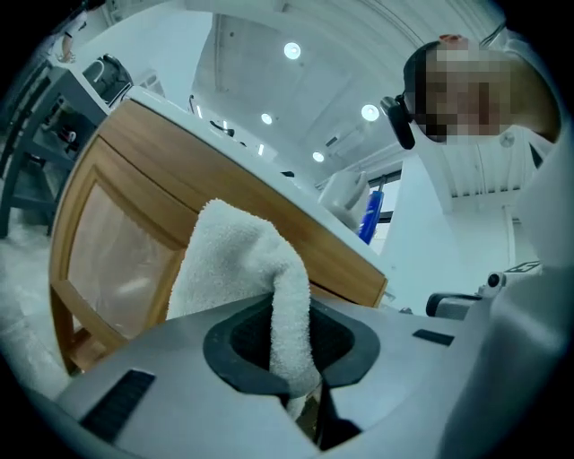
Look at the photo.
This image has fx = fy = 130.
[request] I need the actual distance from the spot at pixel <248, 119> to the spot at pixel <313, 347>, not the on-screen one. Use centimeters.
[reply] Around 724.6 centimeters, point to point.
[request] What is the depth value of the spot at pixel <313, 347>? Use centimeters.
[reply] Looks like 6.8 centimeters.
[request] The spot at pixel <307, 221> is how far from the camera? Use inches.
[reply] It's 6.7 inches away.
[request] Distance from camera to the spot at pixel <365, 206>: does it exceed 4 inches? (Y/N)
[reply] Y
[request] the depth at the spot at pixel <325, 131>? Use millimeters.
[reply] Looks like 4448 millimeters.
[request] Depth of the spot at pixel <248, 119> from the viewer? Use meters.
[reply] Approximately 5.036 meters.
